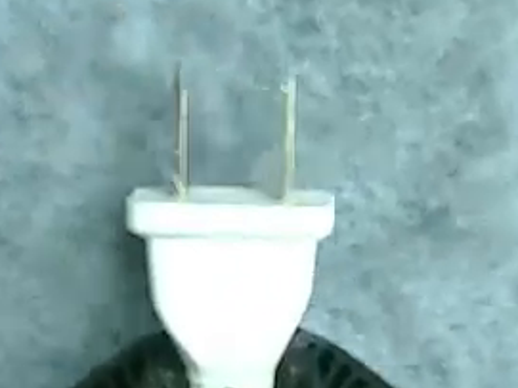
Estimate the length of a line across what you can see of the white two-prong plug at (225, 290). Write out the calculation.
True size: about 2.0 cm
Opposite edges: (156, 309), (315, 266)
Size in the image = sqrt((315 - 156)^2 + (309 - 266)^2) = 165 px
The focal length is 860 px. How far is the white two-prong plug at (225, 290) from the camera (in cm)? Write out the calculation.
Distance from the camera = focal length * true size / size in the image = 860 * 2.0 / 165 = 10.4 cm
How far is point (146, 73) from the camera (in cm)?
10.8
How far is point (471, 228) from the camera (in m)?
0.116
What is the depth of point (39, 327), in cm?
12.5
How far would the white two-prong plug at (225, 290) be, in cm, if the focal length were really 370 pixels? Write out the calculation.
Distance from the camera = focal length * true size / size in the image = 370 * 2.0 / 165 = 4.5 cm
